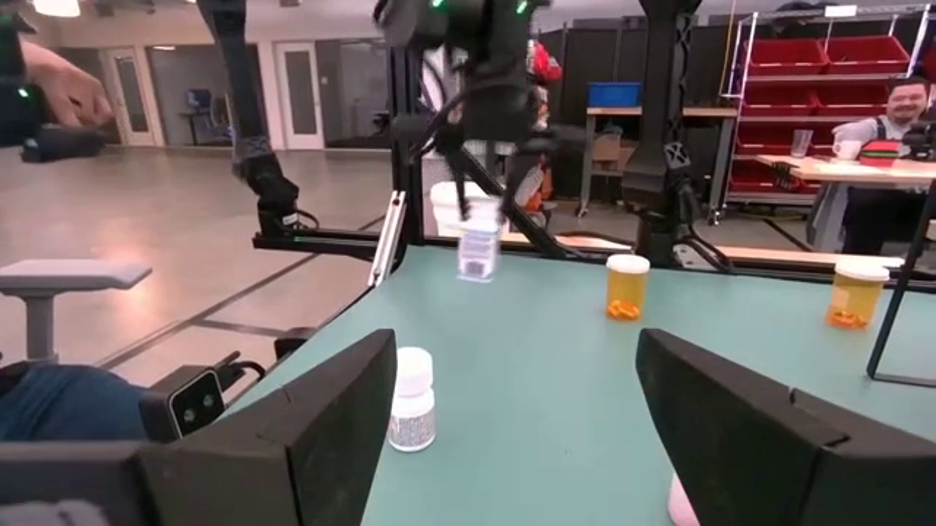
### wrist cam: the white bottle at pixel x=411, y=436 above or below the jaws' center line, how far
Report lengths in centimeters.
That's 17.2 centimeters down, gripper frame.

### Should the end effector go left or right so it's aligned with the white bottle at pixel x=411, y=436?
For the white bottle at pixel x=411, y=436, it's left.

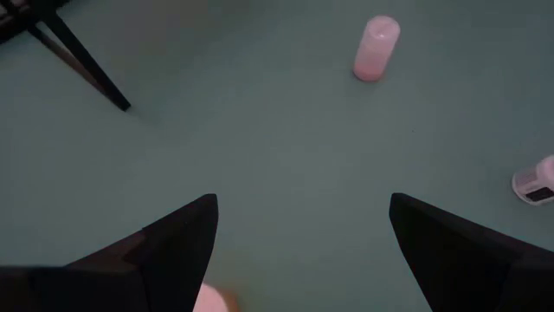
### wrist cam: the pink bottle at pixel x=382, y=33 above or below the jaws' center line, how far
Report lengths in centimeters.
That's 7.6 centimeters up, gripper frame.

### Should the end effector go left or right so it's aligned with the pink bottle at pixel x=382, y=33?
For the pink bottle at pixel x=382, y=33, it's right.

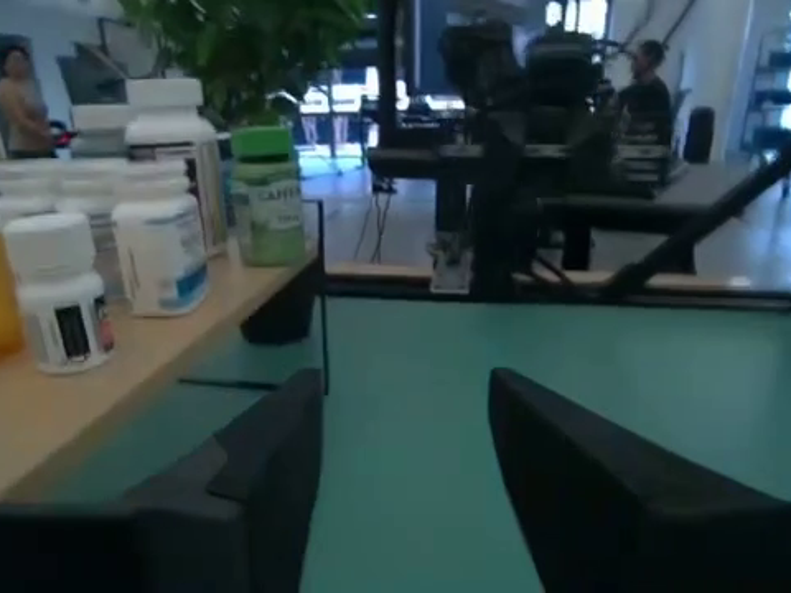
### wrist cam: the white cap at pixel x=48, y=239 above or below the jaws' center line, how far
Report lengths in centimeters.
That's 0.5 centimeters up, gripper frame.

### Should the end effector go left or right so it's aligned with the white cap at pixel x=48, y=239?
For the white cap at pixel x=48, y=239, it's left.

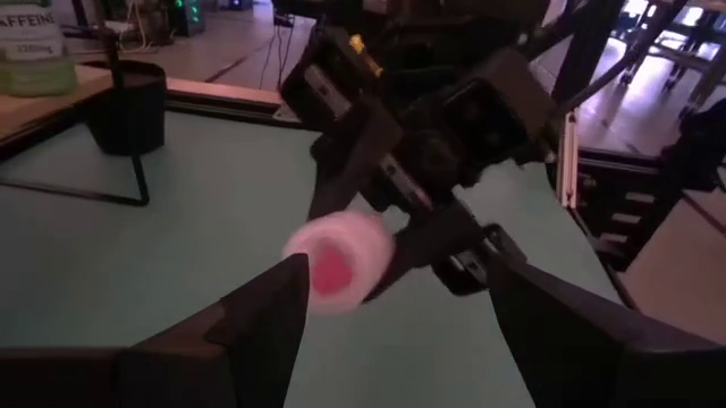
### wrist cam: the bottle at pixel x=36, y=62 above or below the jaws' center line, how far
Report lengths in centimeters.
That's 6.4 centimeters up, gripper frame.

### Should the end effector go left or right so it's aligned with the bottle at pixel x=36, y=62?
For the bottle at pixel x=36, y=62, it's left.

